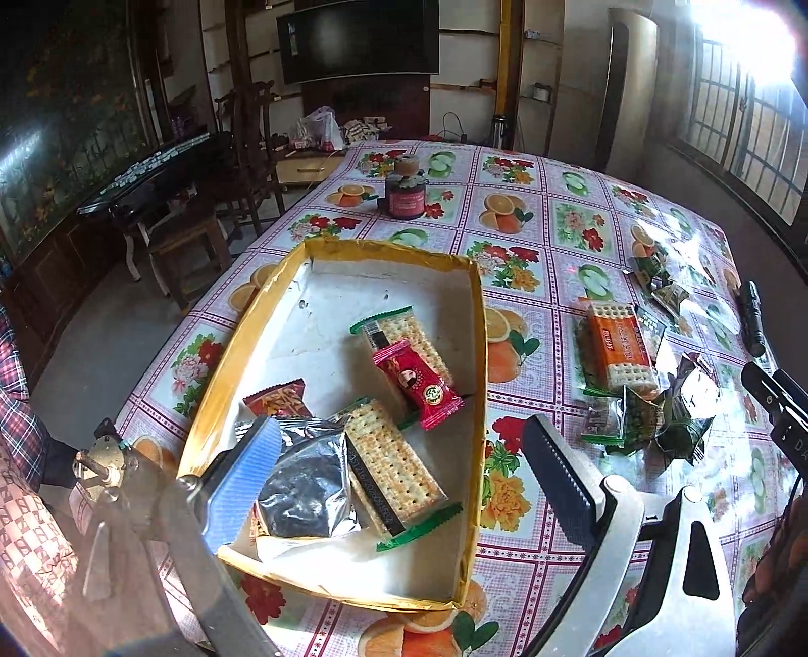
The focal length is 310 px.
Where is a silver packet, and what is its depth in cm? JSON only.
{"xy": [306, 493], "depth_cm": 15.8}
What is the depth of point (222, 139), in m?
1.239
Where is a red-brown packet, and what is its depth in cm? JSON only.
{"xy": [277, 402], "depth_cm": 19.8}
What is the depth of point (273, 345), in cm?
26.7
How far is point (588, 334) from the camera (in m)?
0.275
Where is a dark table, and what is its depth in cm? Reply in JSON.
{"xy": [152, 182], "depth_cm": 97.5}
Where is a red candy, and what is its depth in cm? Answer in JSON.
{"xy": [417, 384], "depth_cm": 20.4}
